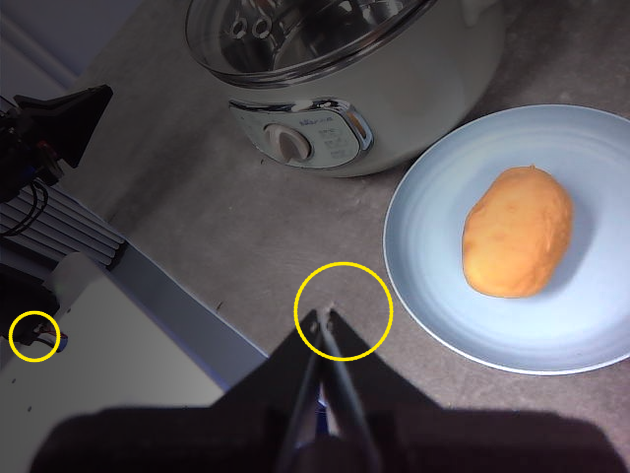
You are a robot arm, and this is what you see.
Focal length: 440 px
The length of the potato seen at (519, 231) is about 88 mm.
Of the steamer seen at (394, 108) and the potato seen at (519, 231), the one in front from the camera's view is the potato.
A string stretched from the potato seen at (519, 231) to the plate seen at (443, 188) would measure 100 mm.
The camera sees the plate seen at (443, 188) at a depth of 361 mm.
